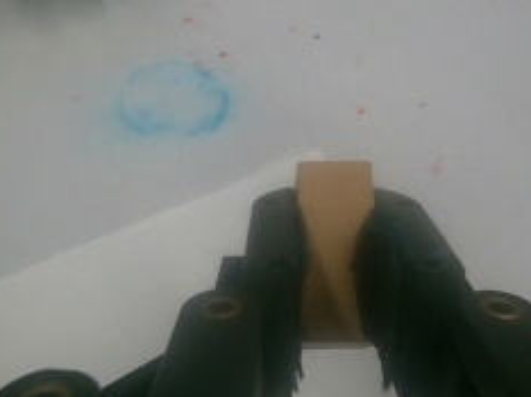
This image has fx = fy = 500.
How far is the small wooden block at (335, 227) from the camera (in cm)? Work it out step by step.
Actual size ≈ 3.5 cm
Edges: (335, 162), (335, 345)
Size in the image = 345 - 162 = 183 px
Distance from the camera = focal length × actual size / size in the image = 500 × 3.5 / 183 = 9.6 cm
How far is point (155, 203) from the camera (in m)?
0.195
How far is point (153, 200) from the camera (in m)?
0.195
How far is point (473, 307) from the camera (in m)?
0.070
